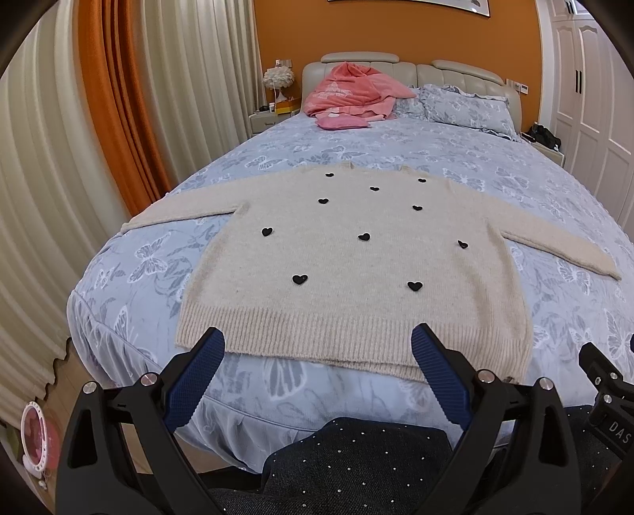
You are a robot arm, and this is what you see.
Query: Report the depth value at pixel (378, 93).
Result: 124.0 centimeters
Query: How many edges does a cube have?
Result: 12 edges
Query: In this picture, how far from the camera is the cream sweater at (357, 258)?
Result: 35.9 centimeters
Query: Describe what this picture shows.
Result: A cream sweater with small dark hearts is spread out on a bed with blue patterned bedding, with two black gripper arms in front of it and an orange wall and curtains behind.
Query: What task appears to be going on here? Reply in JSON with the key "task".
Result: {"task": "handling a sweater laid flat on a bed, possibly to fold it"}
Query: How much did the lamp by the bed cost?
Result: Can't tell from the photo.
